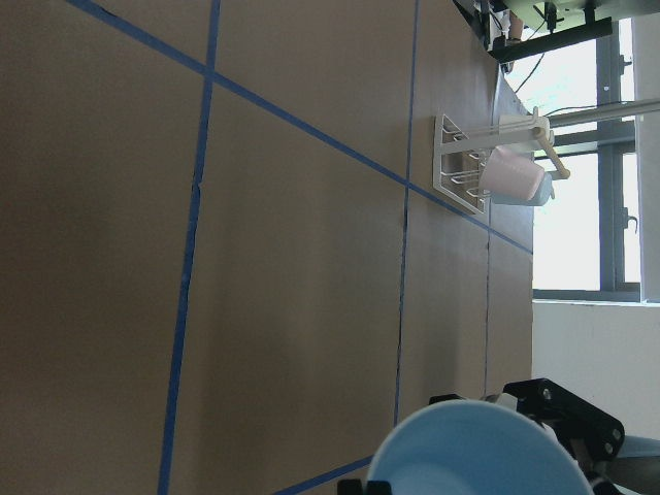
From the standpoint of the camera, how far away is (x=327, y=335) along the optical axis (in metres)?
0.569

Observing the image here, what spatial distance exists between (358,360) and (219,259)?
26.8cm

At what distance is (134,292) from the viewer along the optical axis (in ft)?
1.206

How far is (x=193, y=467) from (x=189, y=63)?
0.346 meters

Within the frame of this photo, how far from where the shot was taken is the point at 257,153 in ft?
1.568

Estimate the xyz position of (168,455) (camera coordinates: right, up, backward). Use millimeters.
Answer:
(-131, -166, -387)

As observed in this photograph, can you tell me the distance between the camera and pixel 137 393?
36.7cm

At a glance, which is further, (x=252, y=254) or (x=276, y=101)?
(x=276, y=101)

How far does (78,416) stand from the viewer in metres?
0.331

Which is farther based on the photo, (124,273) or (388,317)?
(388,317)

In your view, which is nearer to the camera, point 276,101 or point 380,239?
point 276,101

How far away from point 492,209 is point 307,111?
2.208 feet

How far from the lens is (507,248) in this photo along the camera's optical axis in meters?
1.181

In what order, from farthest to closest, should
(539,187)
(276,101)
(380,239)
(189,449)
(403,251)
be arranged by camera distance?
(539,187) > (403,251) > (380,239) > (276,101) > (189,449)

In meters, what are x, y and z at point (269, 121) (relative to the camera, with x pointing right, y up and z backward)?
(-0.063, 0.133, -0.494)

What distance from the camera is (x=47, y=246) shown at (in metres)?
0.317

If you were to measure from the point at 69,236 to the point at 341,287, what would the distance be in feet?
1.093

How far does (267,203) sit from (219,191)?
6.4cm

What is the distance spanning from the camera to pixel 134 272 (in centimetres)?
36.8

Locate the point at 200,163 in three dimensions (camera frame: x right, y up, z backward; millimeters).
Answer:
(-114, 76, -421)

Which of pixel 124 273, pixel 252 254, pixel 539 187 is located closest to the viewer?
pixel 124 273

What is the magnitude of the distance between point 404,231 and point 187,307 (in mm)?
412

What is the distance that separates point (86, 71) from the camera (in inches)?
13.38
